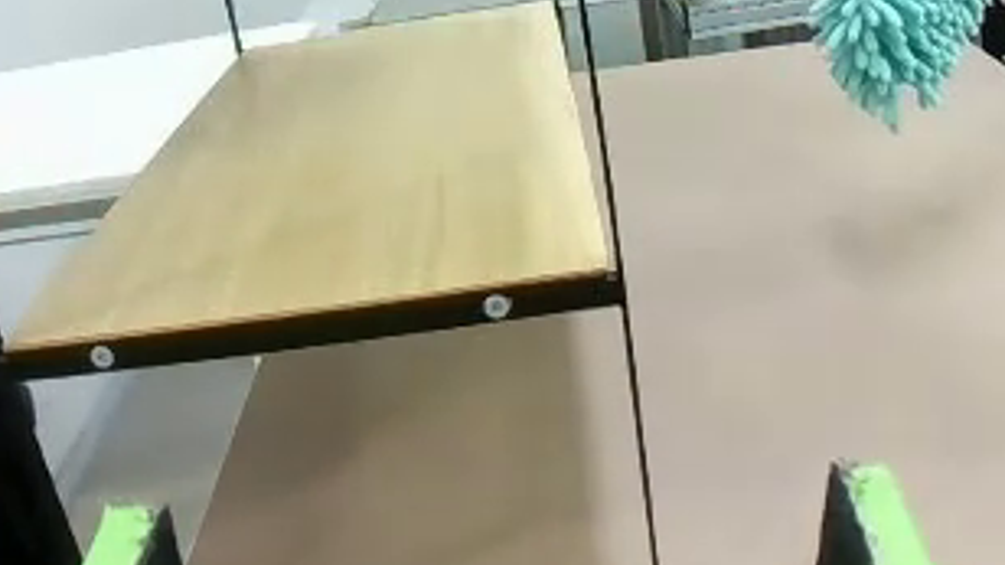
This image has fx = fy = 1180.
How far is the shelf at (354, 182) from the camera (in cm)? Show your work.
True size ~ 19.1 cm
Opposite edges: (105, 218), (587, 150)
Apparent size = sqrt((587 - 105)**2 + (218 - 150)**2) = 487 px
Distance = focal length * true size / apparent size = 1180 * 19.1 / 487 = 46.3 cm
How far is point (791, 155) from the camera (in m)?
0.840
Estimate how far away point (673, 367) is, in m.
0.595
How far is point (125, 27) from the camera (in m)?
2.894
